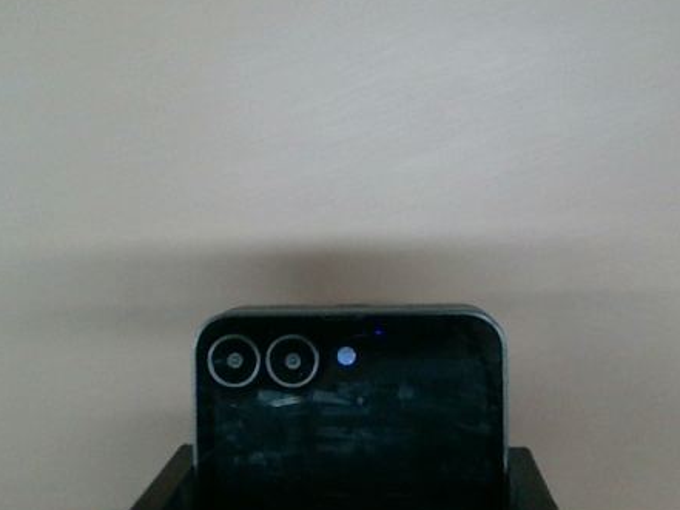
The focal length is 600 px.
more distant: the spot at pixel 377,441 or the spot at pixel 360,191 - The spot at pixel 360,191
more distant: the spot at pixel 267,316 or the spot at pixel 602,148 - The spot at pixel 602,148
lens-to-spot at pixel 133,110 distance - 21.8 cm
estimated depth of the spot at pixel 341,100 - 21.4 cm
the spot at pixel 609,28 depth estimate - 20.4 cm
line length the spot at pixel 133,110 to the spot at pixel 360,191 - 8.6 cm
